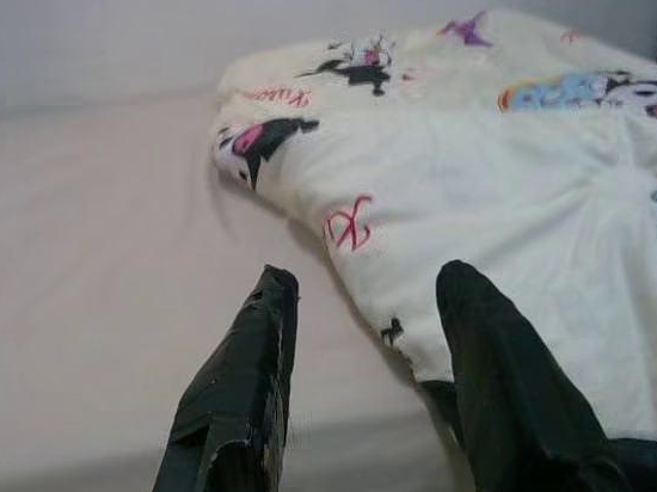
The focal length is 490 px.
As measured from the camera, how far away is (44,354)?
1.376 feet

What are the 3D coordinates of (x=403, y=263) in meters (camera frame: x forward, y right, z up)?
(0.375, 0.057, -0.013)

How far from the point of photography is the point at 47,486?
0.335 metres

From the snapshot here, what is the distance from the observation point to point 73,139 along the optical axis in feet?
2.740

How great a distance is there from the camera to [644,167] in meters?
0.371

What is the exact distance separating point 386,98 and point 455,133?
30.5 centimetres

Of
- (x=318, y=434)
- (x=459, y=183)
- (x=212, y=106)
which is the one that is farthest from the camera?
(x=212, y=106)

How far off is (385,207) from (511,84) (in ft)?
1.428

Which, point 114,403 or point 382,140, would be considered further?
point 382,140

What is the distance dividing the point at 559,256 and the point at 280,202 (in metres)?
0.283

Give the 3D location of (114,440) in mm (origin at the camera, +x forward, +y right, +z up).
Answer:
(347, -154, -139)

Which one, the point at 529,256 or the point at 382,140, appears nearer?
the point at 529,256

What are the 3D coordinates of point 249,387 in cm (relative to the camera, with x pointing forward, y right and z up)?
(6.7, -1.1, -2.0)

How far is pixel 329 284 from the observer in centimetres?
45.9

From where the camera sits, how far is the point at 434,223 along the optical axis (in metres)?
0.402

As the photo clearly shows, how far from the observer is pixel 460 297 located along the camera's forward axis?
9.4 cm

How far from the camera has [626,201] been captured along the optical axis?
1.172 ft

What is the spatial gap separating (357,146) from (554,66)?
47.5cm

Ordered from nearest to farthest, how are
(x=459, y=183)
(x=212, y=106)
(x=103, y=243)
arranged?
(x=459, y=183)
(x=103, y=243)
(x=212, y=106)

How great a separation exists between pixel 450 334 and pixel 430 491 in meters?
0.311

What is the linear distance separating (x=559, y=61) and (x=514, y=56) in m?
0.075

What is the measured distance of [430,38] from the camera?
2.969 feet

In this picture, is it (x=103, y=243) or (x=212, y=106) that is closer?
(x=103, y=243)
